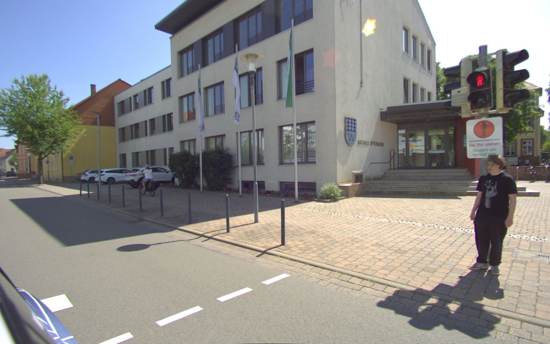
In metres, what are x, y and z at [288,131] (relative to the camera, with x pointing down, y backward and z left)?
(-1.97, -14.59, -0.90)

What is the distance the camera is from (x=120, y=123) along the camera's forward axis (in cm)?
3700

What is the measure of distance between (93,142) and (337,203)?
36.3 metres

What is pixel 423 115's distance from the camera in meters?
14.9

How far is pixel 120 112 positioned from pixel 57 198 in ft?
73.5

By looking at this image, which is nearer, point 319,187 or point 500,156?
point 500,156

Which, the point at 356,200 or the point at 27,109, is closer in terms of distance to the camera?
the point at 356,200

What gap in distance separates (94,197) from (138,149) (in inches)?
686

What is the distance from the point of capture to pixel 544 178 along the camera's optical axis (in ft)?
69.0

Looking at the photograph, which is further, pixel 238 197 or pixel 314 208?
pixel 238 197

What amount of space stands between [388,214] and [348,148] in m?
5.04

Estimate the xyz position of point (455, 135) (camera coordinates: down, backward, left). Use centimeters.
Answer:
(-229, -1884, -1217)

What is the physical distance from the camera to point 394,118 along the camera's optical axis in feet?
50.8

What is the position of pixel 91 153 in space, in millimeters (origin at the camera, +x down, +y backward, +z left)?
(-2123, -36412, 22886)

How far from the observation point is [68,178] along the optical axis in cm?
3478

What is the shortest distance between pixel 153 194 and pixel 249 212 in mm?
8065

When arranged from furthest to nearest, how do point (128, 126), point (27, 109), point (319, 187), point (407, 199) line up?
1. point (128, 126)
2. point (27, 109)
3. point (319, 187)
4. point (407, 199)

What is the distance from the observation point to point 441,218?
795 cm

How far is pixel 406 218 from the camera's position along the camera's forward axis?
7.92 metres

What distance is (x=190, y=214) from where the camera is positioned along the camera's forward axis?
9920mm

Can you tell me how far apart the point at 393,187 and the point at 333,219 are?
6.40m

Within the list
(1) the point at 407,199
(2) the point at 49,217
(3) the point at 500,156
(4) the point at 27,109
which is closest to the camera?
(3) the point at 500,156

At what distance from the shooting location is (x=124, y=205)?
12.3 metres
